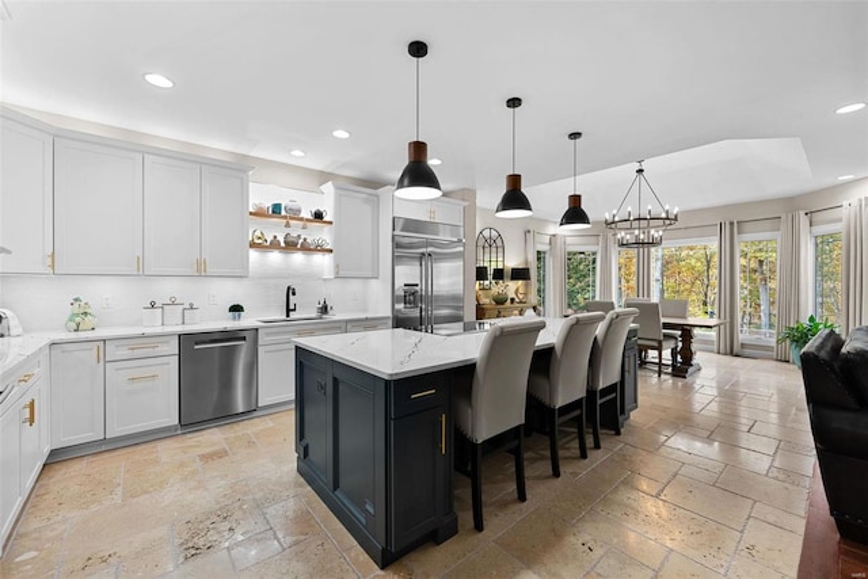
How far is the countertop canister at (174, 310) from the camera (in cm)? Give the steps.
Opposite edges: (172, 296), (172, 325)
Physical size ≈ 27.3 cm
Size in the image = 325 − 296 = 29 px
Focal length ≈ 370 px
Distance = focal length × physical size / size in the image = 370 × 27.3 / 29 = 348.3 cm
